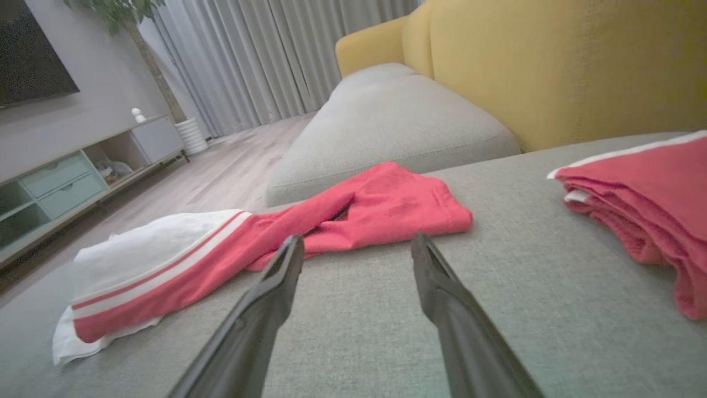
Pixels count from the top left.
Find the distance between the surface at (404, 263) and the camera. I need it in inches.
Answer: 8 inches
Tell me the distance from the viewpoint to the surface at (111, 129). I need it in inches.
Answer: 91 inches
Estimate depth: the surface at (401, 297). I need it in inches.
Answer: 7 inches
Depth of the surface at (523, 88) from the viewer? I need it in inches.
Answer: 21 inches
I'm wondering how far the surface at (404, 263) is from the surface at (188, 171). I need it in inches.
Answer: 108 inches
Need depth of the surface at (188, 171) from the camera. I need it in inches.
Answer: 96 inches
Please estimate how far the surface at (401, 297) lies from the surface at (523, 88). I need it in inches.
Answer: 22 inches
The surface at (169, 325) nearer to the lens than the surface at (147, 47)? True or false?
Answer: true
